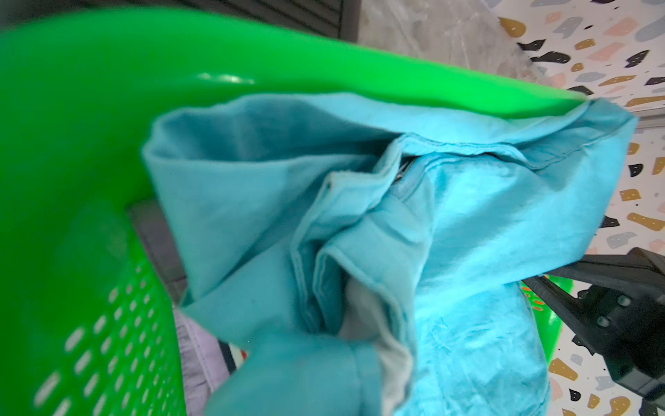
Point to the teal cloth, then give the depth in mm. Don't guess: give "null" if it isn't shown. (468, 201), 127 millimeters
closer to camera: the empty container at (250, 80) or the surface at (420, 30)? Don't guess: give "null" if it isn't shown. null
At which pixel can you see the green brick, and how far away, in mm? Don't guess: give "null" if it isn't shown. null
